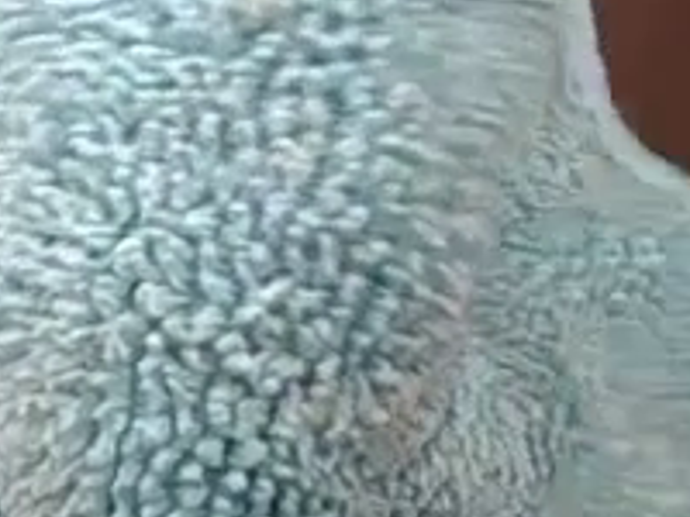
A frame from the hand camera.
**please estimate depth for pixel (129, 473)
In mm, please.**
about 89 millimeters

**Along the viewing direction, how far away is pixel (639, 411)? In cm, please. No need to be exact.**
about 13 centimeters

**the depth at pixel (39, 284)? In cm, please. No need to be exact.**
about 9 centimeters

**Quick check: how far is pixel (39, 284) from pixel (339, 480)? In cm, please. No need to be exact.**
about 3 centimeters

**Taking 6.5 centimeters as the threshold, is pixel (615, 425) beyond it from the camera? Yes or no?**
yes

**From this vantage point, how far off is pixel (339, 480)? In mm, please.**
about 94 millimeters

